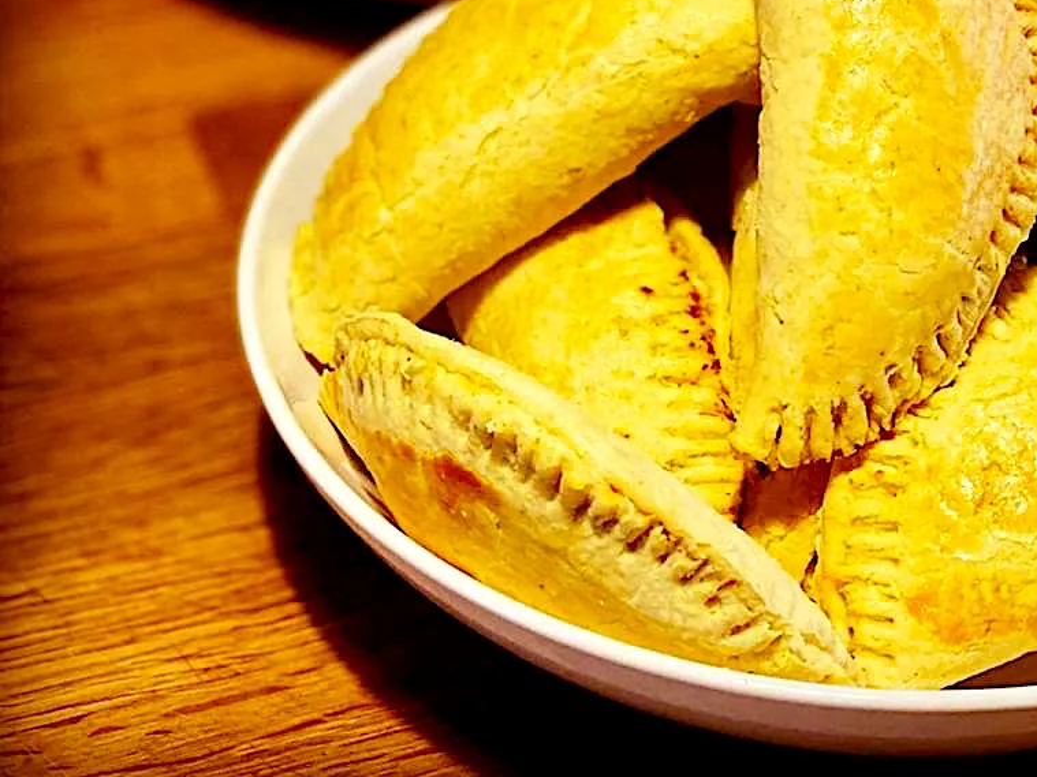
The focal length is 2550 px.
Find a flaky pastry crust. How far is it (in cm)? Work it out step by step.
Location: (563, 507)
Edge pixels: (334, 368), (846, 679)
Span in pixels = √((846 - 334)² + (679 - 368)²) = 599 px
Physical span ≈ 10.2 cm
Depth = focal length · physical span / span in pixels = 2550 · 10.2 / 599 = 43.4 cm
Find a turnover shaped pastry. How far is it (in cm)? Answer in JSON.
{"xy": [883, 133], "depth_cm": 44.3}
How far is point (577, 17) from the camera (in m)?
0.47
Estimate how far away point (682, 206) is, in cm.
49.3
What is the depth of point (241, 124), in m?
0.61
